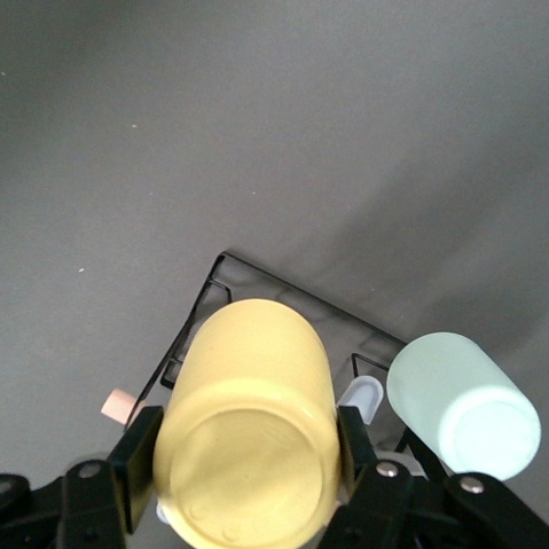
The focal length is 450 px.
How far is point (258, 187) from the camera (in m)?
0.37
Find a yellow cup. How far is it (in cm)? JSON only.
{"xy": [248, 463], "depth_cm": 14.1}
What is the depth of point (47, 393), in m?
0.41
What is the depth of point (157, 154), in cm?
36.7
